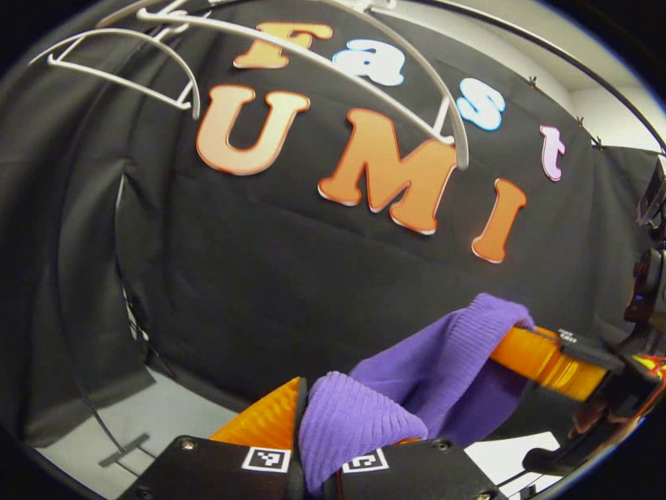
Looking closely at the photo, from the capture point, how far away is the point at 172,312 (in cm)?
82.3

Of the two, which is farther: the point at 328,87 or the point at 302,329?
the point at 302,329

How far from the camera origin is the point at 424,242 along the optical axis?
2.417ft

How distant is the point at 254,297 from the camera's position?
2.561 feet

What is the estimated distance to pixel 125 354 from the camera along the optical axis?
2.319ft

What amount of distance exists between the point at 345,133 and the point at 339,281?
0.488m

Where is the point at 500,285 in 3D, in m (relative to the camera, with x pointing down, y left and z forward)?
(0.130, -0.567, 0.737)

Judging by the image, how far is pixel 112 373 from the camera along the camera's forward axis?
62.3 cm

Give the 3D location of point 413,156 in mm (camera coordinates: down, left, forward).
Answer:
(-299, -228, 667)

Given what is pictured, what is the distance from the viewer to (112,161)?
0.570 meters

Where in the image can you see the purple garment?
[424, 367]

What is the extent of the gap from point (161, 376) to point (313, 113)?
1.353 metres

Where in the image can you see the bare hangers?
(302, 50)

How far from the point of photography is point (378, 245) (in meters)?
0.737

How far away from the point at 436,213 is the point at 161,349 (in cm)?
122.9

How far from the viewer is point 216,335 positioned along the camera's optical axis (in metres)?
0.826

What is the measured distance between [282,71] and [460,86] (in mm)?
599
